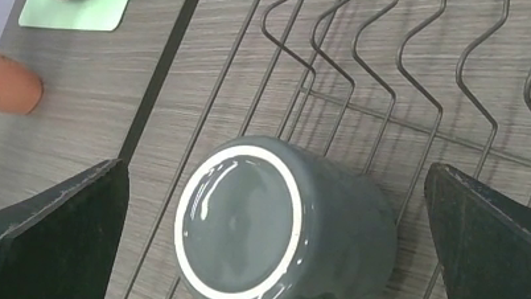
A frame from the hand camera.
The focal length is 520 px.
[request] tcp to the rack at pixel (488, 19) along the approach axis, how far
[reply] 16.4 cm.
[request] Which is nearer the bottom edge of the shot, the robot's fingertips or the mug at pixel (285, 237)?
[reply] The mug at pixel (285, 237) is nearer the bottom of the shot than the robot's fingertips.
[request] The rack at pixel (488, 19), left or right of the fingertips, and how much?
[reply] For the rack at pixel (488, 19): 12.6 cm to the right.
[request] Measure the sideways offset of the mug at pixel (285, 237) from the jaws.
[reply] 0.4 cm to the right to line up with the mug at pixel (285, 237).
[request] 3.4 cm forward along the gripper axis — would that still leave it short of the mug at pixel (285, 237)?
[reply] No.
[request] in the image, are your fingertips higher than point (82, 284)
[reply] Yes.
